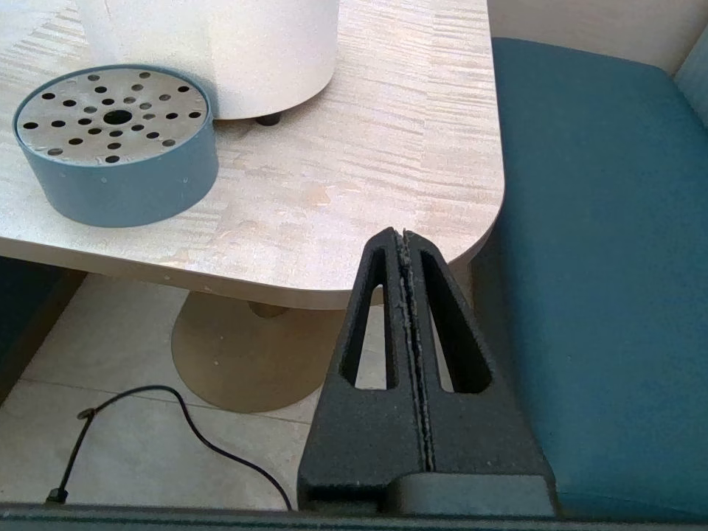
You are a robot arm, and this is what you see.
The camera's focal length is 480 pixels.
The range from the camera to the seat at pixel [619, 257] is 71.0 cm.
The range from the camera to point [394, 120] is 40.3 cm.
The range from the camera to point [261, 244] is 30.3 cm.
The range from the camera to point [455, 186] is 35.0 cm.
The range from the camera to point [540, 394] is 56.6 cm.
